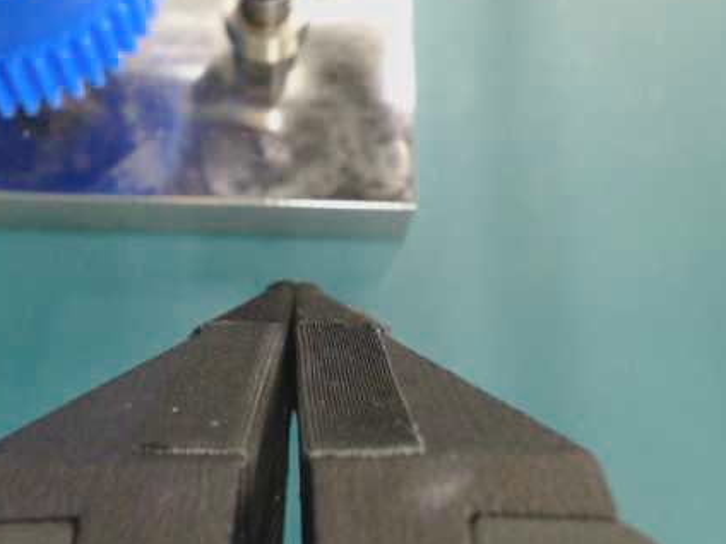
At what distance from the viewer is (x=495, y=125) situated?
310 mm

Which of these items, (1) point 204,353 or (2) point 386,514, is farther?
(1) point 204,353

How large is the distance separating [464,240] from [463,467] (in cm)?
21.6

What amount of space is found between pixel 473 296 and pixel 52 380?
11.1 centimetres

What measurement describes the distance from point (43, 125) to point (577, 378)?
0.500ft

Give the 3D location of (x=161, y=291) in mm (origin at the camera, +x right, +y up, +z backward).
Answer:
(-53, -5, -284)

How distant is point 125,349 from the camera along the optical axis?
0.28 meters

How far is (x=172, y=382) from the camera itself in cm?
10.4

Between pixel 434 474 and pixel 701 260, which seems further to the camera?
pixel 701 260

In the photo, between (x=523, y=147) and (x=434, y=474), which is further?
(x=523, y=147)

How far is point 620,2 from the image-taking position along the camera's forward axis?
32.9 centimetres

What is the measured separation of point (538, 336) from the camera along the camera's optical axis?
0.29m

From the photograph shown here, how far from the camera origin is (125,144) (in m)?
0.28

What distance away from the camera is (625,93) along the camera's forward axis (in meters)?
0.32

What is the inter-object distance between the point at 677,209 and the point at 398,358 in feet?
0.69

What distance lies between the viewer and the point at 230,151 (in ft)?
0.91

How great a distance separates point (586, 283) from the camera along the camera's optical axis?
0.29 m

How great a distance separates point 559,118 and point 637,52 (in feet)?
0.11

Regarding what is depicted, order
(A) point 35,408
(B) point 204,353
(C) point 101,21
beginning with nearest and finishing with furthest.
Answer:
(B) point 204,353 → (C) point 101,21 → (A) point 35,408

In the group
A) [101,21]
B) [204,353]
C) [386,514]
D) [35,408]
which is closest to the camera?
[386,514]

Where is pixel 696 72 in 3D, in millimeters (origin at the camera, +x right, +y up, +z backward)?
(97, 58, -322)

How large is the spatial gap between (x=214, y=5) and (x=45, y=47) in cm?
8.1

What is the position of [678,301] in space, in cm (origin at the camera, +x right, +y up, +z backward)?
(8.5, -0.8, -29.5)
